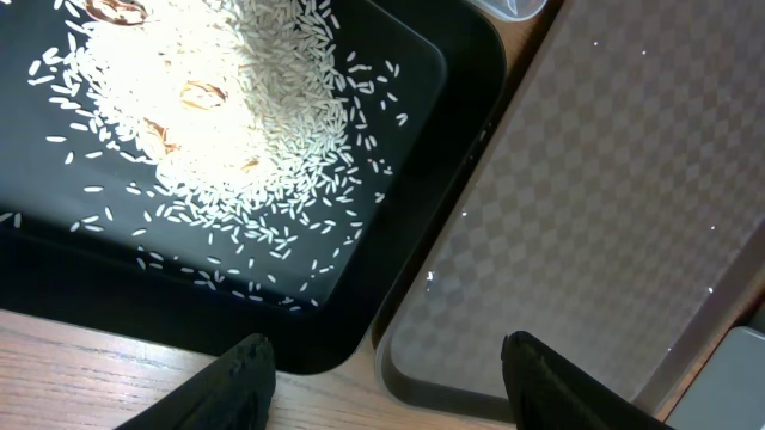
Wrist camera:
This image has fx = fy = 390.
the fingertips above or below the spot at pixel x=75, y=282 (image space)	below
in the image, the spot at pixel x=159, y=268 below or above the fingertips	above
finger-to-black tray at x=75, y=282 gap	16 centimeters
